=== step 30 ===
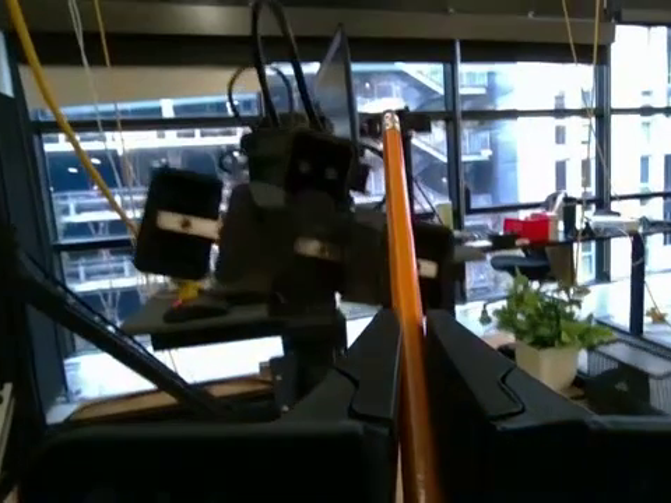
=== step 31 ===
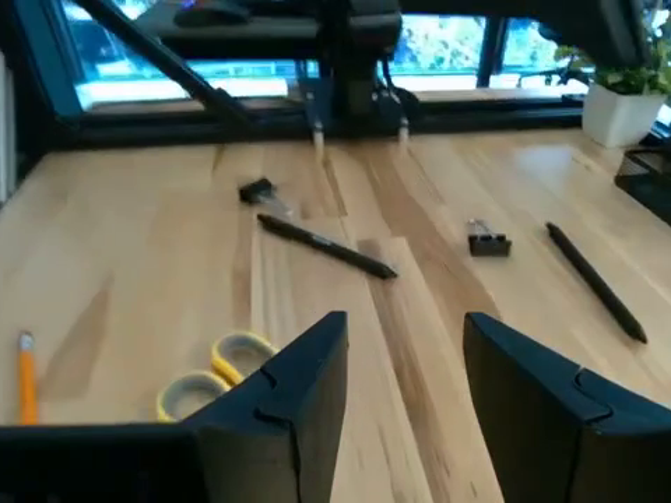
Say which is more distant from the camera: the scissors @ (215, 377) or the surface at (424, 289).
The surface at (424, 289)

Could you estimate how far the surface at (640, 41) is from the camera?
0.29 meters

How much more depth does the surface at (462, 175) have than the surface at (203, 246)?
0.10 meters

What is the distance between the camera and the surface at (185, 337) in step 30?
0.91 meters

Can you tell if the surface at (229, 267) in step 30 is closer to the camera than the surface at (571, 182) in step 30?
Yes

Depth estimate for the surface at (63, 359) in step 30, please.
2.83 meters

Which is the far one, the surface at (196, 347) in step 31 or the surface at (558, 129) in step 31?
The surface at (558, 129) in step 31

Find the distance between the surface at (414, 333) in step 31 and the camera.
0.31 meters

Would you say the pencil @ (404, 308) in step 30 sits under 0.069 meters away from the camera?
No

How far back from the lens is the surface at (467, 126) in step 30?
3.67 meters

